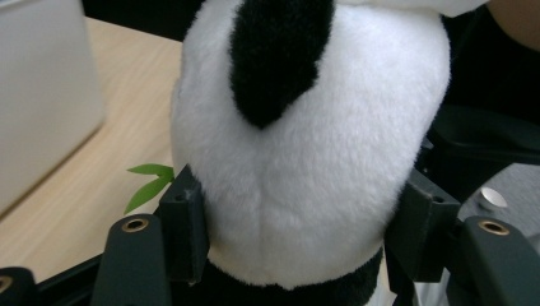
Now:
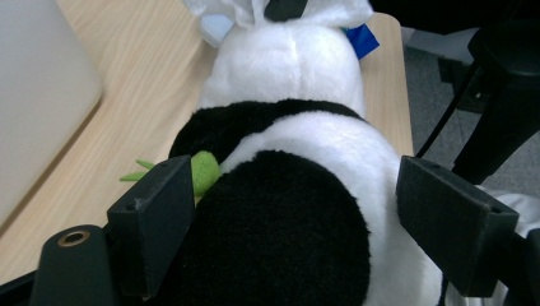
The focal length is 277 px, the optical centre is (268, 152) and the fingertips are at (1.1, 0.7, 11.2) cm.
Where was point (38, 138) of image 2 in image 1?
[40, 150]
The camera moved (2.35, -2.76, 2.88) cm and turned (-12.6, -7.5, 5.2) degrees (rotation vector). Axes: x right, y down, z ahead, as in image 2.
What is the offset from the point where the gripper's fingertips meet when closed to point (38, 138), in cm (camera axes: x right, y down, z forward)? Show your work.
In image 1: (40, 150)
Lens distortion: small
Without the rotation = (40, 150) rotated by (12.6, 7.5, -5.2) degrees = (90, 109)
Shift in x = 90 − 38 = 52 px
Pixels from centre = 90 − 268 = -178 px
Depth = (focal length × move right − pixels from centre × move ahead) ÷ shift = (277 × 2.35 − (-178) × 2.88) ÷ 52 = (650.95 − (-512.64)) ÷ 52 = 1163.59 ÷ 52 = 22.4 cm
Right of the camera ≈ -18.9 cm
Down from the camera ≈ -1.2 cm
Offset = (right, down, depth) − fingertips = (-18.9, -1.2, 22.4) − (1.1, 0.7, 11.2) = (-20.0, -1.9, 11.2) cm
Would the fingertips close on that exact spot? no
